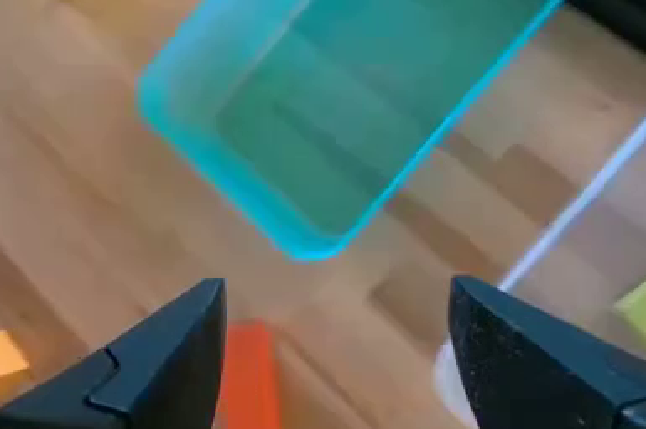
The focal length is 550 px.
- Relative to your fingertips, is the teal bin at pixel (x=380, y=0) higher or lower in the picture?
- Higher.
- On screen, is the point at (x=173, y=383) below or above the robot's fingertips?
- Below.
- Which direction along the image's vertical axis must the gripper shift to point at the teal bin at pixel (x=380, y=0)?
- Up.
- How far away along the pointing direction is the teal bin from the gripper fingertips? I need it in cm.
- Roughly 22.8 centimeters.
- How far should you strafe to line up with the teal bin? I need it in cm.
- 3.7 centimeters right.
